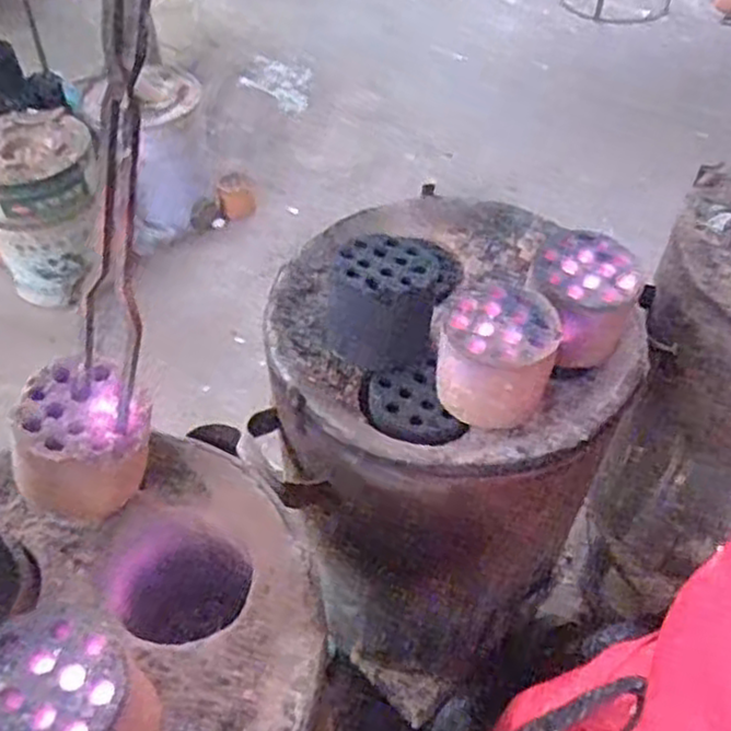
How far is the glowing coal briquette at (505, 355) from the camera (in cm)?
69.0
